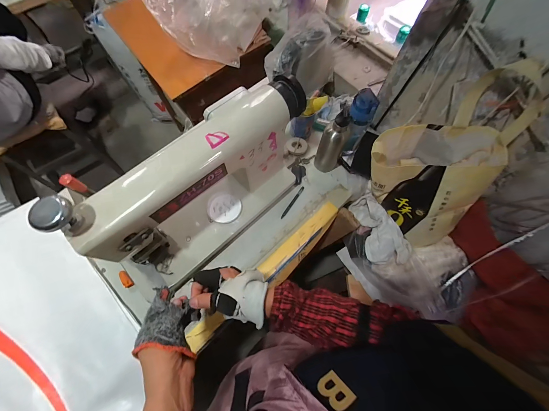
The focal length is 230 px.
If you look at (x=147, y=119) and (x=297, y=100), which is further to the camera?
(x=147, y=119)

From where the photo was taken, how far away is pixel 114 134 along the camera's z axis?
1.665 m

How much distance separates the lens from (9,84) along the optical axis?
0.874 m

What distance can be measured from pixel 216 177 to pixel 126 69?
1373 mm

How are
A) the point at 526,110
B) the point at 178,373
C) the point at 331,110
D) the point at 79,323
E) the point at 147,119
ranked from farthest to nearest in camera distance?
1. the point at 147,119
2. the point at 331,110
3. the point at 79,323
4. the point at 526,110
5. the point at 178,373

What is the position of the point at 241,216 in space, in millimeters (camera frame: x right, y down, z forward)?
(-88, 30, 626)

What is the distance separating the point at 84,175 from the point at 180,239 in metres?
1.380

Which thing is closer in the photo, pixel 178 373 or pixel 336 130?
pixel 178 373

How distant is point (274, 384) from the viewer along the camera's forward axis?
29.2 centimetres

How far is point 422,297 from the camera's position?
0.643m

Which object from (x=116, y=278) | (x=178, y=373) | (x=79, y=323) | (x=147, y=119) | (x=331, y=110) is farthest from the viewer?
(x=147, y=119)

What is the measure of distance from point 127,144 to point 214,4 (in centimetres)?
132.7

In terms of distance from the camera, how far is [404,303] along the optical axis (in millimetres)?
664

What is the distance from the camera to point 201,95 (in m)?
1.025

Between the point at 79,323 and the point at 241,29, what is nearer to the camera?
the point at 79,323

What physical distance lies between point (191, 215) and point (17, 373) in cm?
48.2

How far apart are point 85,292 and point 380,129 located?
3.207ft

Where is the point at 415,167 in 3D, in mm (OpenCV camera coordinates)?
(306, -82, 504)

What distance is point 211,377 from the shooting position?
3.171 ft

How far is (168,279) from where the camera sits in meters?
0.569

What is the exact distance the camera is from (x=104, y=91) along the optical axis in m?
1.821

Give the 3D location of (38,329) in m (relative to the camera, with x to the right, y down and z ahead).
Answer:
(-0.539, 0.284, 0.531)

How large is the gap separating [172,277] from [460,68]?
836 millimetres
